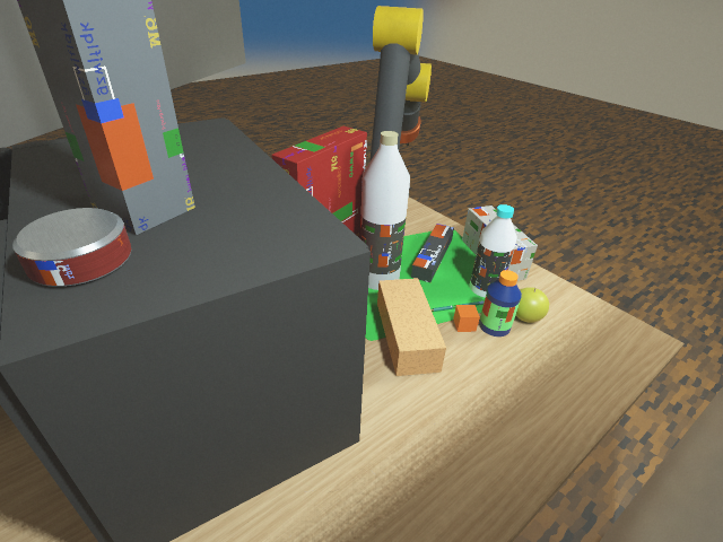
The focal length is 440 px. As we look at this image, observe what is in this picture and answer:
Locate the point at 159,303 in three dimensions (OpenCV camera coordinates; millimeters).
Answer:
(-166, 27, 362)

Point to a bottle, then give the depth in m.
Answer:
(501,305), 0.768 m

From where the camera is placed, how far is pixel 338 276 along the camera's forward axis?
43.0 centimetres

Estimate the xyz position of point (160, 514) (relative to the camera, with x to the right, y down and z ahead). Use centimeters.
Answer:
(-21.9, 26.6, 47.9)

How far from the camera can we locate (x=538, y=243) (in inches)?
90.54

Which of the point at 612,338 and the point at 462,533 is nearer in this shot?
the point at 462,533

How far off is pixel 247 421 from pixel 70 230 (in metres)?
0.25

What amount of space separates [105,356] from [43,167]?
36.8 centimetres

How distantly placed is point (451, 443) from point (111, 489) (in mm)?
426

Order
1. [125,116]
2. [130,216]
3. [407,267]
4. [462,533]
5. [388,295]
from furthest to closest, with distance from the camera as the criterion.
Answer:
[407,267] → [388,295] → [462,533] → [130,216] → [125,116]

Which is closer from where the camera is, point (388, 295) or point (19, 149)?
point (19, 149)

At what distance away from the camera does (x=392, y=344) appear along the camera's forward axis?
74.1cm

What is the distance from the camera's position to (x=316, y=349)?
1.546ft

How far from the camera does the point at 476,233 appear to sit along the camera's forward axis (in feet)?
3.31

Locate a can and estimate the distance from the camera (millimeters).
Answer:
(72, 246), 363 millimeters

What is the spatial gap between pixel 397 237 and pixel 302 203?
0.36 meters

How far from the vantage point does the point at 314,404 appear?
0.52m

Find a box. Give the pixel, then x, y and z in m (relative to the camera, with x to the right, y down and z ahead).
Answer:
[410,328], at (0.082, 0.095, 0.734)

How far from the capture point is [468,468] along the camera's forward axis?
0.60 meters

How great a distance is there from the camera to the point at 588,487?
1.25m
